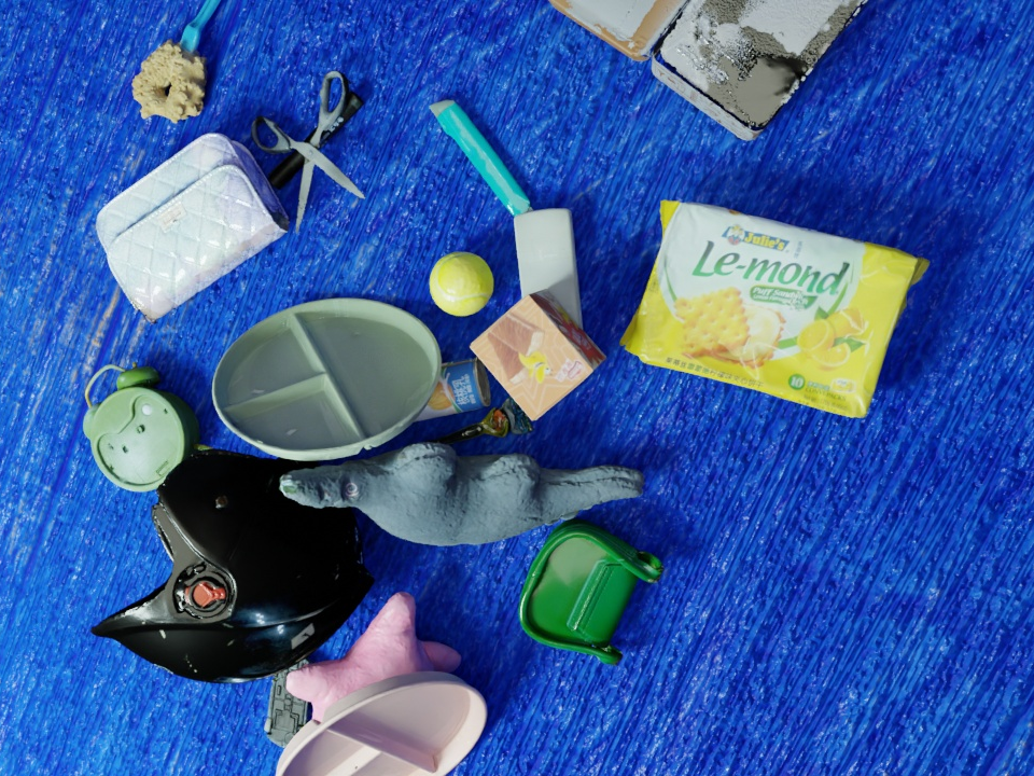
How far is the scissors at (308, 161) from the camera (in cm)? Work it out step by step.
Edges: (254, 120), (303, 219)
Actual span parallel to the image plane ≈ 11.6 cm
Span in the image = √((303 - 254)² + (219 - 120)²) = 110 px
Focal length ≈ 990 px
Distance = focal length × actual span / span in the image = 990 × 11.6 / 110 = 104.4 cm
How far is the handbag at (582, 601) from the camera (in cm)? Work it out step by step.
Edges: (607, 531), (550, 647)
Actual span parallel to the image plane ≈ 13.0 cm
Span in the image = √((607 - 550)² + (647 - 531)²) = 129 px
Distance = focal length × actual span / span in the image = 990 × 13.0 / 129 = 99.8 cm
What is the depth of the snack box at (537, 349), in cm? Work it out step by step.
Edges: (505, 312), (571, 391)
Actual span parallel to the image plane ≈ 9.9 cm
Span in the image = √((571 - 505)² + (391 - 312)²) = 103 px
Distance = focal length × actual span / span in the image = 990 × 9.9 / 103 = 95.2 cm
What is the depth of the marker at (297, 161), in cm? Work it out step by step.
Edges: (359, 96), (271, 186)
Actual span parallel to the image plane ≈ 13.5 cm
Span in the image = √((359 - 271)² + (186 - 96)²) = 126 px
Distance = focal length × actual span / span in the image = 990 × 13.5 / 126 = 106.1 cm
